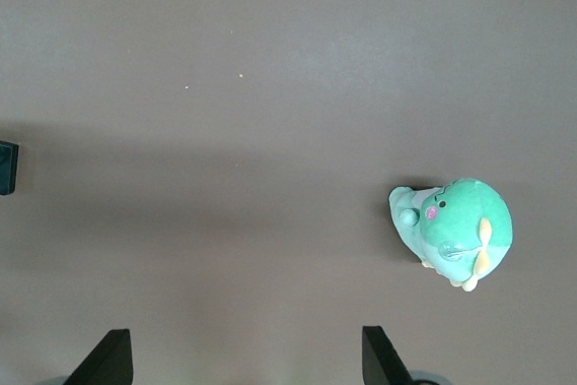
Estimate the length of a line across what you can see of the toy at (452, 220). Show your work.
Actual size ≈ 13.2 cm
Edges: (424, 190), (495, 266)
Apparent size = √((495 − 424)² + (266 − 190)²) = 104 px
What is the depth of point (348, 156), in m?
0.601
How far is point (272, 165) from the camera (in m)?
0.609
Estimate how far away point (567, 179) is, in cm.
59.5
